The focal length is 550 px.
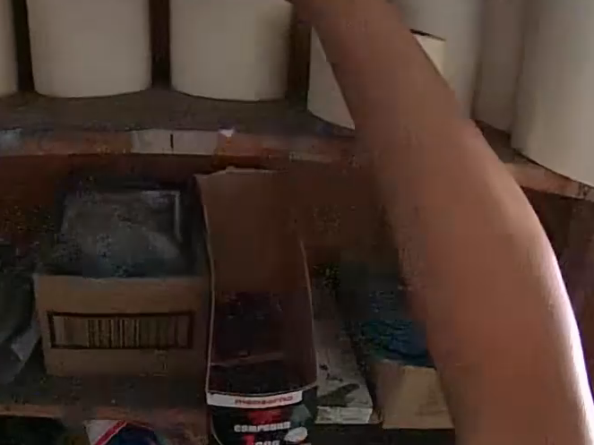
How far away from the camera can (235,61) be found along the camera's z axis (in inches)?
16.07

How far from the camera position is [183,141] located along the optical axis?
338 millimetres

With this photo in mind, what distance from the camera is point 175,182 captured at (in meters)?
0.506

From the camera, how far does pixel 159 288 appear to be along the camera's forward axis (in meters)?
0.454

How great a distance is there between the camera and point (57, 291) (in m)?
0.418

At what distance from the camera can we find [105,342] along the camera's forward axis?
444mm
